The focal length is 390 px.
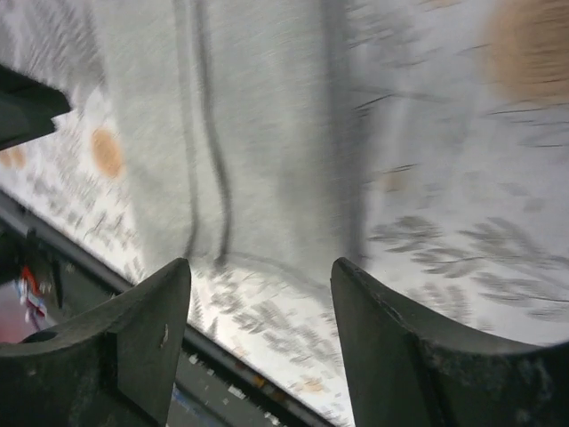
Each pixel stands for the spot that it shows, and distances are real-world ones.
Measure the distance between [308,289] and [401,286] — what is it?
2.20 inches

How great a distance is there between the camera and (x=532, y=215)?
0.499 ft

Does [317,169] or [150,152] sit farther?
[150,152]

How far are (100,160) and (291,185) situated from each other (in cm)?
18.7

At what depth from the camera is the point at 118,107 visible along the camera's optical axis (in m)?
0.275

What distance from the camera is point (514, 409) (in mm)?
47

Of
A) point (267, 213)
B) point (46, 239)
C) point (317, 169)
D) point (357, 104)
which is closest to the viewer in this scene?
point (357, 104)

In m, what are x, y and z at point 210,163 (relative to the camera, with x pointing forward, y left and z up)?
(0.239, 0.047, 0.031)

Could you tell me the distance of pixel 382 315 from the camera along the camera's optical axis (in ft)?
0.289

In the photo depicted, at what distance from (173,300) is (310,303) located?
124mm

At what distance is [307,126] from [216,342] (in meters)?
0.189

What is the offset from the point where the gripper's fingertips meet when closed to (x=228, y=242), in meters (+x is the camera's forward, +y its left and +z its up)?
(0.103, 0.027, 0.001)

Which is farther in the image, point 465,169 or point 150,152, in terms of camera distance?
point 150,152

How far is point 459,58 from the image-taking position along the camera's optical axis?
0.490 feet

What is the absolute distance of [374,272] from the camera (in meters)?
0.199

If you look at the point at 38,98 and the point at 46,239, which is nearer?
the point at 38,98

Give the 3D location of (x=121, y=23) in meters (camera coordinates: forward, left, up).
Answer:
(0.246, 0.107, 0.125)

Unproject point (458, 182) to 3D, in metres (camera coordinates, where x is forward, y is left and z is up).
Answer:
(0.163, -0.072, 0.013)

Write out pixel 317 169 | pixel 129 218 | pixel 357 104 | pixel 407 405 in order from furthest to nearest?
pixel 129 218, pixel 317 169, pixel 357 104, pixel 407 405

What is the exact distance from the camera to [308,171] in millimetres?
202

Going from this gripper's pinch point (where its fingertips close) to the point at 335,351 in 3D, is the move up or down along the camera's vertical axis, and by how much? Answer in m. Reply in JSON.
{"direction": "down", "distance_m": 0.062}

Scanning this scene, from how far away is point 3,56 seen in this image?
35.1cm

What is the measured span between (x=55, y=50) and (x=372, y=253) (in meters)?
0.293

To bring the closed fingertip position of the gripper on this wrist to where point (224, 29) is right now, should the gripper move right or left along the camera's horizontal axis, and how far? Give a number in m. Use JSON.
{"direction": "left", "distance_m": 0.023}

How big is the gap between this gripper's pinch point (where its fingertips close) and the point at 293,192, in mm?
71

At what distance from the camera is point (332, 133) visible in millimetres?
188

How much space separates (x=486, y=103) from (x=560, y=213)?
0.049 meters
